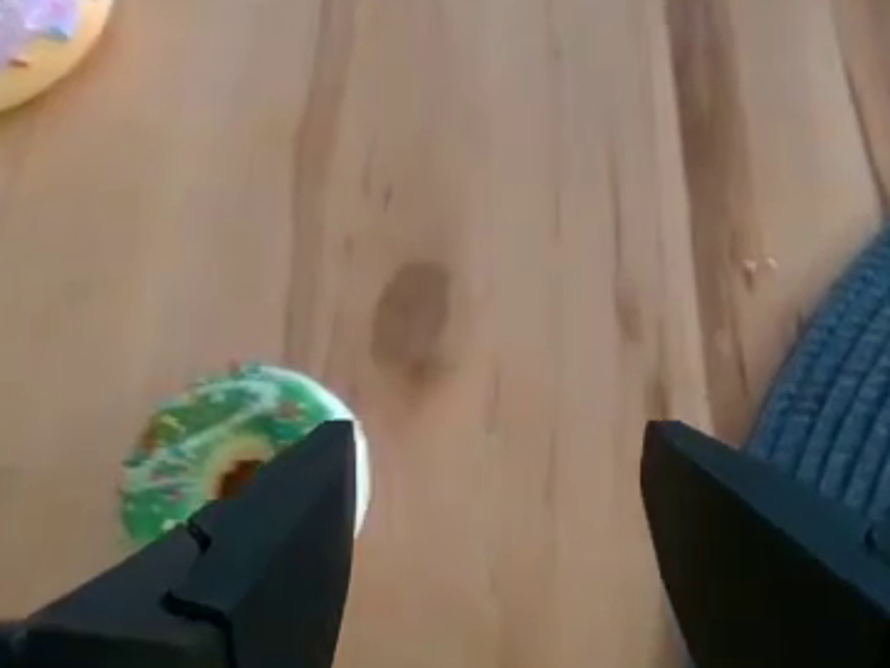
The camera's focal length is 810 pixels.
Operator: Please estimate how far the small green donut lies ahead of the gripper tips along its pointing axis. In inches, please. Roughly is fine.
Robot: 2
Operator: Test item: indicate whether the small green donut is located left or right of the gripper.
Robot: left
